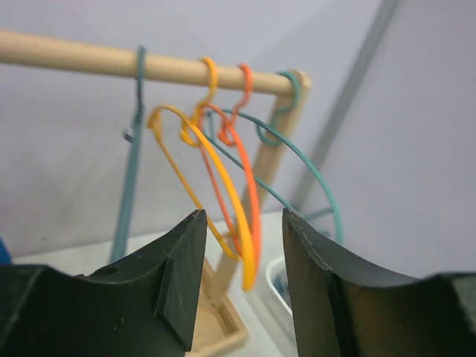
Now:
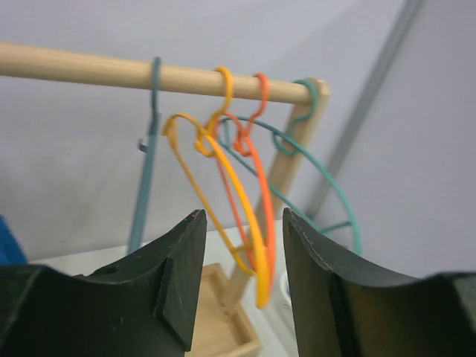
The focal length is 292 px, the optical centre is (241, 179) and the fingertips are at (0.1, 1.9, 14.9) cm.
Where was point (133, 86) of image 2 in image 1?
[118, 75]
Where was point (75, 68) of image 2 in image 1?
[59, 55]
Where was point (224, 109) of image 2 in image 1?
[208, 100]
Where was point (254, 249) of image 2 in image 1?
[240, 236]
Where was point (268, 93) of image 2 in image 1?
[252, 84]
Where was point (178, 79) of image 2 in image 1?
[163, 69]
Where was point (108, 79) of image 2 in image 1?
[94, 67]
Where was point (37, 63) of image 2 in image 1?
[20, 50]
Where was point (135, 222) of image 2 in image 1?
[121, 217]
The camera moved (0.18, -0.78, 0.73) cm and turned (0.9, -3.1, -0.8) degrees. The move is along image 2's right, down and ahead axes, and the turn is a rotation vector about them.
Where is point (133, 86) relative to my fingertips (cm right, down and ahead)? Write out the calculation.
Same point in image 1: (118, 75)
Lens distortion: small
With the camera's turn undone = (118, 75) rotated by (-0.9, 3.1, 0.8) degrees = (138, 81)
Disparity in x = 138 - 133 = 5 px, too small to triangulate
Depth by eye: about 29.3 cm
Right of the camera: about -11.0 cm
Down from the camera: about -9.4 cm
From the fingertips = (right, down, depth) - fingertips = (-11.0, -9.4, 29.3) - (0.1, 1.9, 14.9) = (-11.1, -11.3, 14.4) cm
Between the fingers? no
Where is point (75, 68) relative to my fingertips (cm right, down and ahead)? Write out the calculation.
Same point in image 1: (59, 55)
Lens distortion: small
With the camera's turn undone = (59, 55) rotated by (-0.9, 3.1, 0.8) degrees = (83, 62)
Disparity in x = 83 - 75 = 8 px, too small to triangulate
Depth by eye: about 26.0 cm
Right of the camera: about -15.0 cm
Down from the camera: about -10.0 cm
From the fingertips = (right, down, depth) - fingertips = (-15.0, -10.0, 26.0) - (0.1, 1.9, 14.9) = (-15.1, -11.9, 11.1) cm
Between the fingers? no
